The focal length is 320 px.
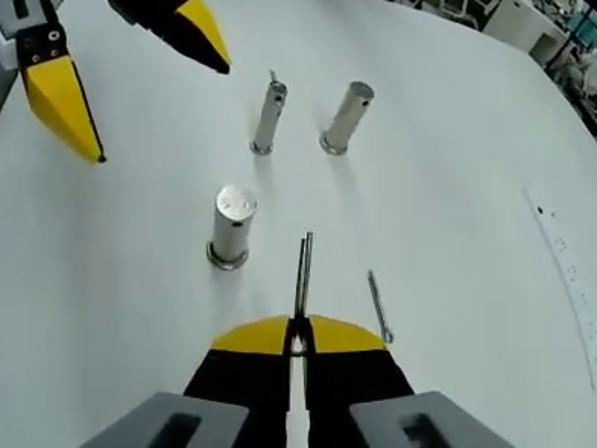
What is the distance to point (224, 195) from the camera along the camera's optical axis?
5.91 inches

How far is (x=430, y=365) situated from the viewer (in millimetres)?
205

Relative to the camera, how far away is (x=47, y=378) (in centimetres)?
13.1

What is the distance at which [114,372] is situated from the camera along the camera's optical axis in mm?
149

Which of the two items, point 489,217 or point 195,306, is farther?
point 489,217

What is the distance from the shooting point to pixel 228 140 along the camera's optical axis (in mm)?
246

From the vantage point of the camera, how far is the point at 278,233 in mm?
221

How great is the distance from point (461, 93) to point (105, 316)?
1.612 feet

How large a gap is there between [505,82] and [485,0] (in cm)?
311.2

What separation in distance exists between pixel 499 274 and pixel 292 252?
0.661 feet

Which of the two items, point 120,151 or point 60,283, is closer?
point 60,283

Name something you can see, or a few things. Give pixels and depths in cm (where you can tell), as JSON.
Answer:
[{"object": "thin cotter pin", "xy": [303, 268]}, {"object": "loose cotter pin", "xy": [379, 307], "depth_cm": 21.6}]

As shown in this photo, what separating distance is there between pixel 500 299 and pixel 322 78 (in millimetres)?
288

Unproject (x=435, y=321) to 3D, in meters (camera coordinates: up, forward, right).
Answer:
(-0.077, 0.222, 0.103)

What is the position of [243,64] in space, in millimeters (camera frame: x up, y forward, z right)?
(161, 296, -55)

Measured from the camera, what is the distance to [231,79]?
280 mm

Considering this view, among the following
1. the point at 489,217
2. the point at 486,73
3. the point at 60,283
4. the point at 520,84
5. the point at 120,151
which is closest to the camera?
the point at 60,283

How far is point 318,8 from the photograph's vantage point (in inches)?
15.98
